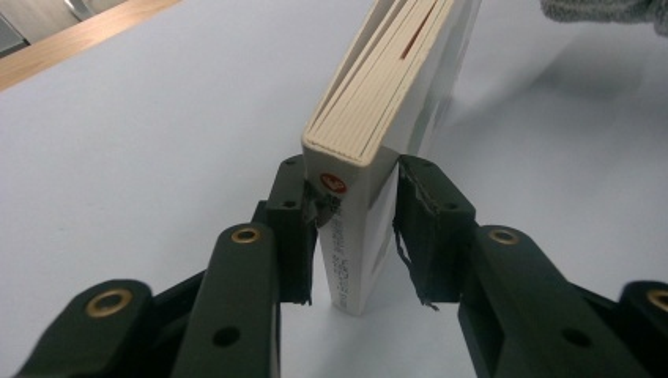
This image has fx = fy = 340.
What is the distance between the camera and point (274, 107) (cm)? Leave out the unit.
Answer:
25.6
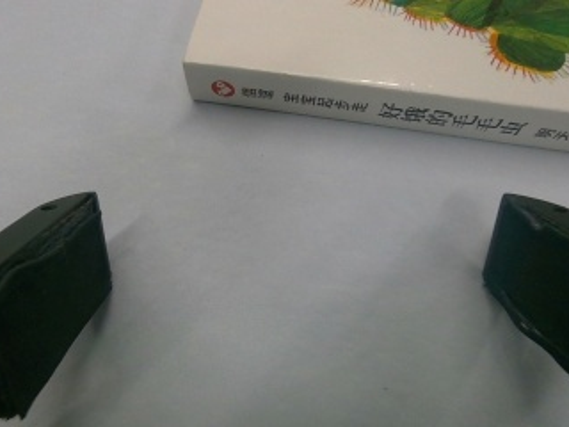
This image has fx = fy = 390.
What is the distance between the camera and point (57, 337) (cm)? Leave out the unit.
Answer:
6.3
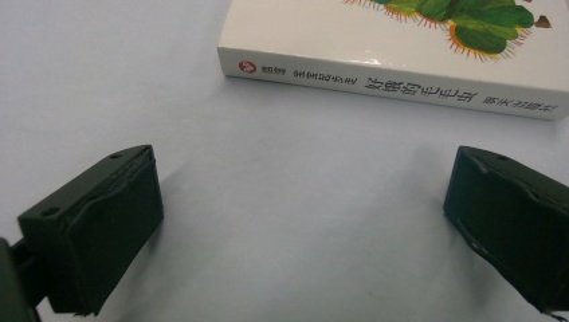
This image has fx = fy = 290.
What is the distance between the camera and point (478, 297) (cm)? Leave out the unit.
Answer:
8.3
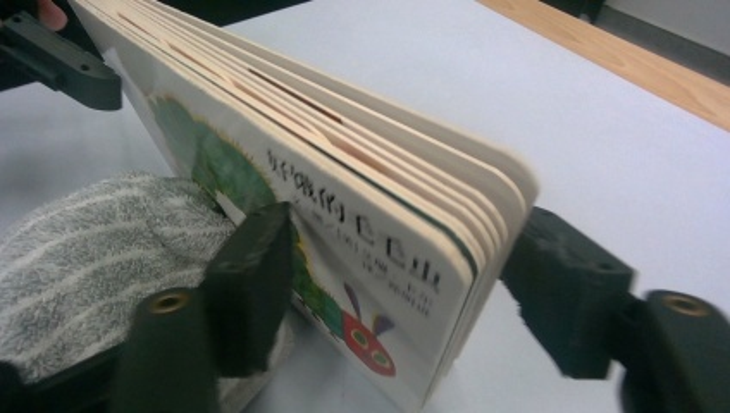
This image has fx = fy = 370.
What is the distance between the camera and point (260, 295) (cm)? Leave out the unit.
Answer:
7.0
